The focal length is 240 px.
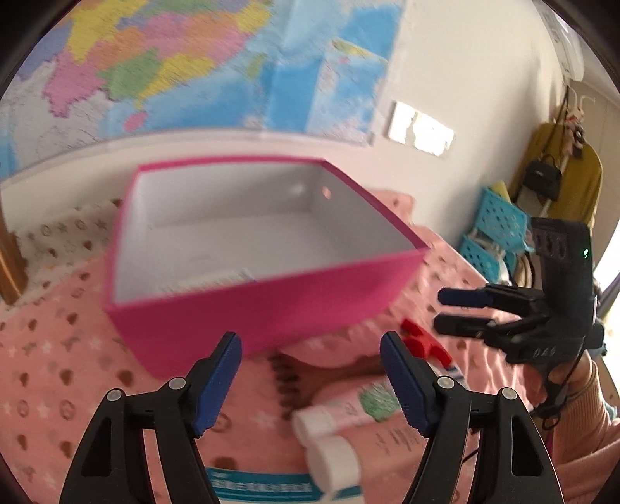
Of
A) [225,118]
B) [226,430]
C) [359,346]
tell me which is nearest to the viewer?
[226,430]

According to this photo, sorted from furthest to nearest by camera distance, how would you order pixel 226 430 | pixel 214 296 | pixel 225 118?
pixel 225 118 > pixel 226 430 > pixel 214 296

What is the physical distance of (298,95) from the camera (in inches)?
11.68

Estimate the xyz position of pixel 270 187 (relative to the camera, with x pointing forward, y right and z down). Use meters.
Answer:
(0.357, -0.064, -0.135)

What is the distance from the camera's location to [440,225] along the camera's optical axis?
713 millimetres

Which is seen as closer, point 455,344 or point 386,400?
point 386,400

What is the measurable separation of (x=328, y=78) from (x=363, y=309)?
0.36m

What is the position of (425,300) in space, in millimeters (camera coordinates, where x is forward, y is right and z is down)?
(331, 172, 42)

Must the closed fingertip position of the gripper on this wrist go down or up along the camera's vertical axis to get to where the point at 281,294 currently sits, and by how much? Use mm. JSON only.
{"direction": "up", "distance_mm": 20}

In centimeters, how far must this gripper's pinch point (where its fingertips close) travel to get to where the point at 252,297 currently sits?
4.6

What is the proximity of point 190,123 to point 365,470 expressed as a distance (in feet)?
1.40

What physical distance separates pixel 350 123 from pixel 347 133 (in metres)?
0.02

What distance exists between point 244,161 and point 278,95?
120 mm

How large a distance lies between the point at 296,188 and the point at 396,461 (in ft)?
1.27

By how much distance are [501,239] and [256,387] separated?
0.93 meters

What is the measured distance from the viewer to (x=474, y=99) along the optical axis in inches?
16.26

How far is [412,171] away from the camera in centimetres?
50.8

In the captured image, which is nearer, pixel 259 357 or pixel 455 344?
pixel 259 357

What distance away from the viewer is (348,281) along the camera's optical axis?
190 mm

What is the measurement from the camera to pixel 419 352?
208 mm

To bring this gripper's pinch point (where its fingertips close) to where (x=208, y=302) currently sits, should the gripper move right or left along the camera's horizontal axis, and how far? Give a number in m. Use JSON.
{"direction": "left", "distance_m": 0.061}

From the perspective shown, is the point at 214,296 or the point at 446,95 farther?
the point at 446,95

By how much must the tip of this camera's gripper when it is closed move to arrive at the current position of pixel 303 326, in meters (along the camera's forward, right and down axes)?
(0.080, -0.006, 0.013)

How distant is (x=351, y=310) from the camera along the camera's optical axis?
236 mm

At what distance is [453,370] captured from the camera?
23.4 cm

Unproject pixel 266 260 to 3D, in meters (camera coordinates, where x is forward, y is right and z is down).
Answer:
(0.312, -0.059, -0.016)

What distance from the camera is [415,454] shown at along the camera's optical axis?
133 mm
